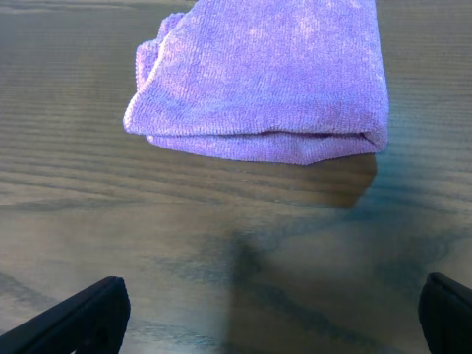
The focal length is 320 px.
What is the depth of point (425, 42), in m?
0.230
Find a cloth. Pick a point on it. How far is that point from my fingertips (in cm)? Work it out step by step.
Where the fingertips would meet: at (264, 291), depth ≈ 9.5 cm
Cloth: at (262, 89), depth ≈ 18.2 cm
Ahead = object depth - fingertip depth = 18.2 - 9.5 = 8.7 cm
Right of the fingertips ≈ -0.2 cm
Down from the fingertips ≈ -8.4 cm
Total distance = sqrt(ahead^2 + right^2 + down^2) = sqrt(8.7^2 + (-0.2)^2 + (-8.4)^2) = 12.1 cm
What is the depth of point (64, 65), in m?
0.262
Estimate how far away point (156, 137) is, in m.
0.194
